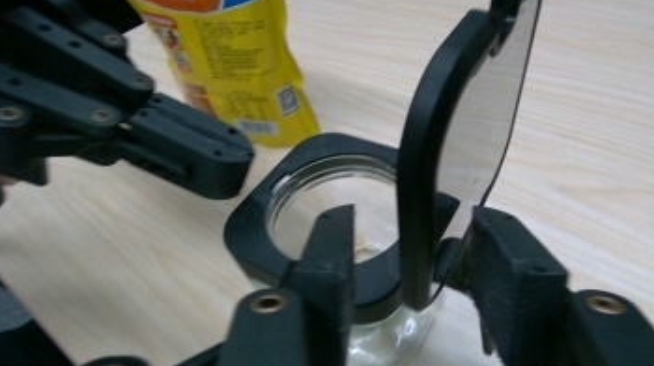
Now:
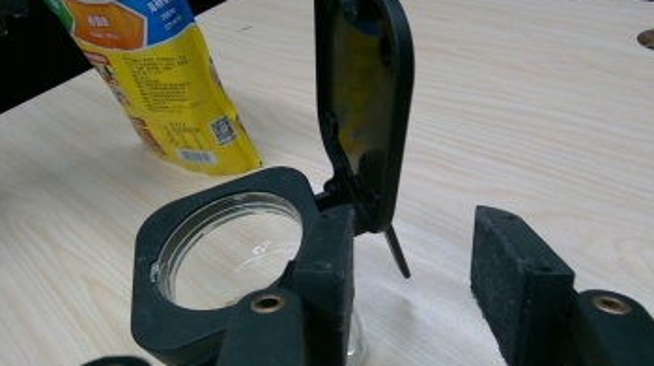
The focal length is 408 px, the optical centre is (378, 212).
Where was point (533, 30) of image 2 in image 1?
[581, 7]
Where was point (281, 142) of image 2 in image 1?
[336, 115]
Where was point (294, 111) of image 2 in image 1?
[345, 83]
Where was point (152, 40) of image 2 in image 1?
[229, 2]
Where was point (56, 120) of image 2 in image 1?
hidden
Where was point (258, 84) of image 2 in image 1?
[302, 56]
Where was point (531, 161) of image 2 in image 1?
[599, 138]
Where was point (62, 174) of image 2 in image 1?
hidden
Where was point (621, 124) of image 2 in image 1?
out of view
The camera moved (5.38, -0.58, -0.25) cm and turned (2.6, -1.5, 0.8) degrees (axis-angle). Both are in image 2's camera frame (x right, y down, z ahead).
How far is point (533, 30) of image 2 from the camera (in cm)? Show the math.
Same point in image 1: (581, 7)
Lens distortion: small
With the camera's turn undone = (581, 7) rotated by (-2.6, 1.5, -0.8) degrees = (587, 24)
Disparity in x = 587 - 533 = 54 px
Pixels from centre = 587 - 378 = 209 px
Depth = (focal length * move right - pixels from centre * move ahead) / disparity = (408 * 5.38 - 209 * (-0.25)) / 54 = (2195.04 - (-52.25)) / 54 = 2247.29 / 54 = 41.6 cm
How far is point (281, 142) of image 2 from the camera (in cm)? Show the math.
Same point in image 1: (336, 115)
Lens distortion: small
With the camera's turn undone = (336, 115) rotated by (-2.6, 1.5, -0.8) degrees = (346, 135)
Disparity in x = 346 - 281 = 65 px
Pixels from centre = 346 - 378 = -32 px
Depth = (focal length * move right - pixels from centre * move ahead) / disparity = (408 * 5.38 - (-32) * (-0.25)) / 65 = (2195.04 - 8) / 65 = 2187.04 / 65 = 33.6 cm
